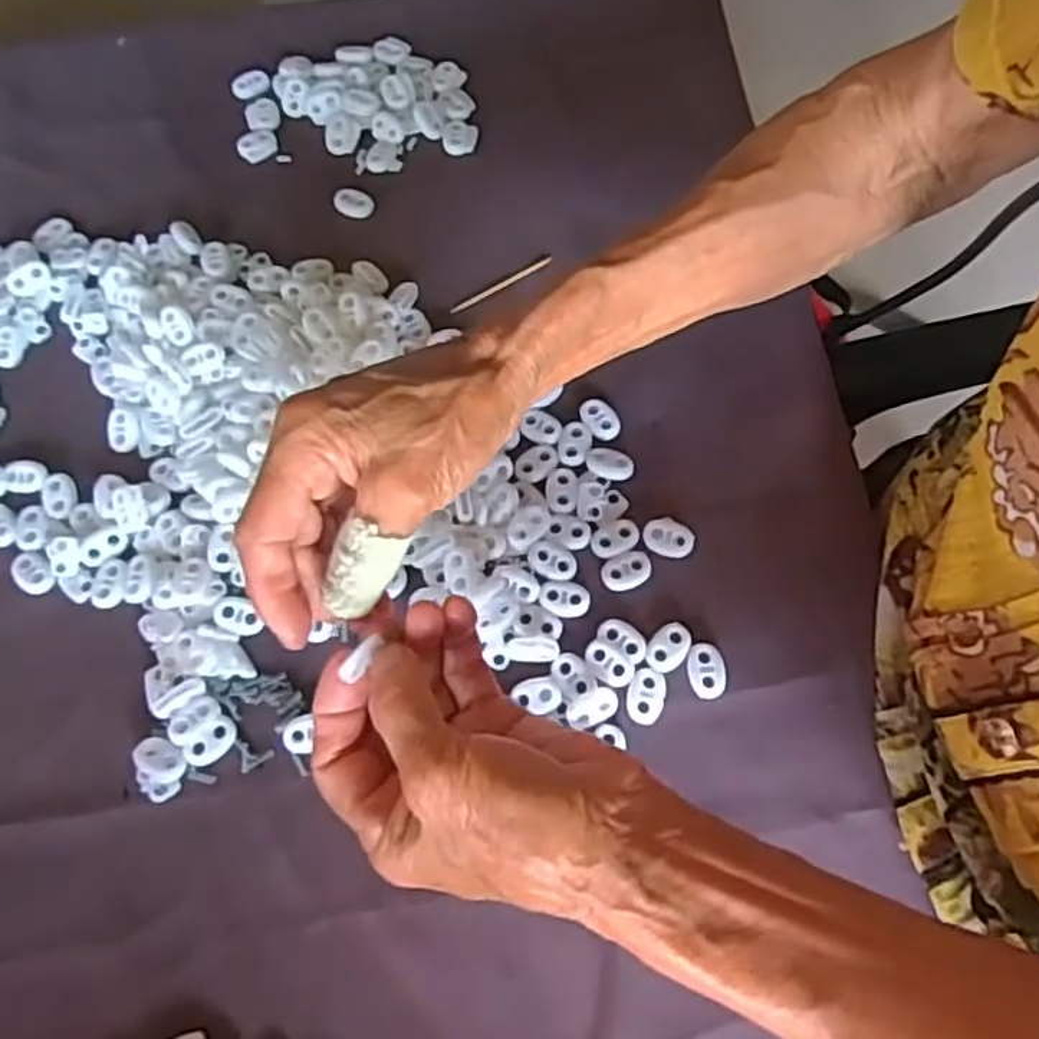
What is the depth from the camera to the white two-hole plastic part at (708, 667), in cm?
36.6
